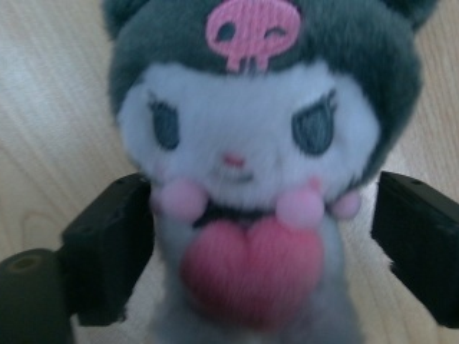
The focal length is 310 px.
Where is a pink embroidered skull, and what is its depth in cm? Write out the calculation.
Position in the image: (253, 30)
Endpoints: (207, 35), (297, 35)
Size in the image = 297 - 207 = 90 px
Actual size: about 1.6 cm
Depth = focal length * actual size / size in the image = 310 * 1.6 / 90 = 5.5 cm
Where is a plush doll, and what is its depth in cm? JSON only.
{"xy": [264, 88], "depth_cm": 5.6}
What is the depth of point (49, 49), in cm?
10.6
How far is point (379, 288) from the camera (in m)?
0.120
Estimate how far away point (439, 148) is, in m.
0.111
